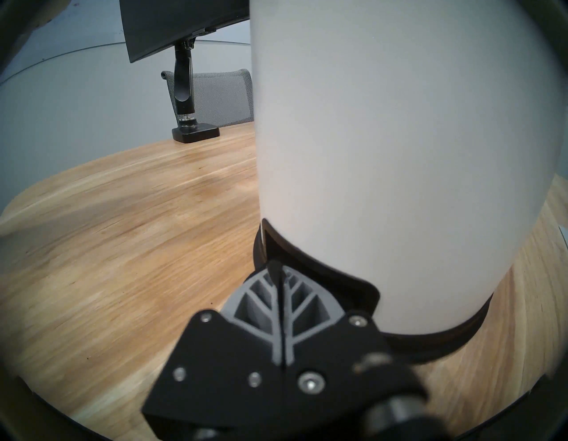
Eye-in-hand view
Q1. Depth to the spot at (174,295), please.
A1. 134 mm

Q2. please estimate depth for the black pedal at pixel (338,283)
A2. 87 mm

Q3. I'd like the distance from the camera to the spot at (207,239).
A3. 184 mm

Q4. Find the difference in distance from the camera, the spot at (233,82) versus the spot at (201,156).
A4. 630 mm

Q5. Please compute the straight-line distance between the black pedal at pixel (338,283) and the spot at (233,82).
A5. 1189 mm

